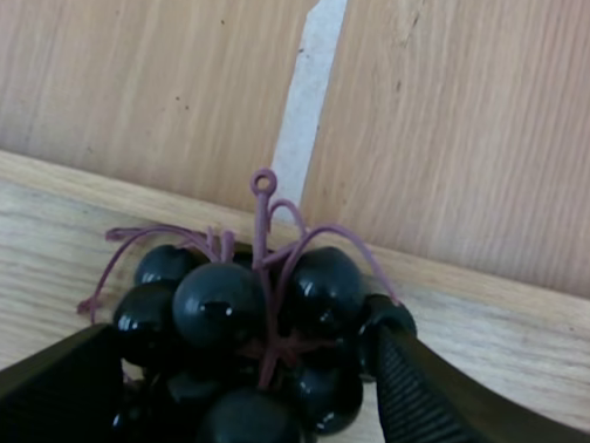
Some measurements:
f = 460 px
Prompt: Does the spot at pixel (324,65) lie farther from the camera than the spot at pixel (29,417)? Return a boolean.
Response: True

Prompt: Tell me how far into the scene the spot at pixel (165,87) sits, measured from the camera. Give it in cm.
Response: 15.0cm

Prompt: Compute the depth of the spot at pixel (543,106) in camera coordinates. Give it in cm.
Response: 15.2cm

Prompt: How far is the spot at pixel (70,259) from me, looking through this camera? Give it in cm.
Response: 14.2cm

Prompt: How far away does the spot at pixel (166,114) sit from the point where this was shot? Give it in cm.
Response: 15.0cm

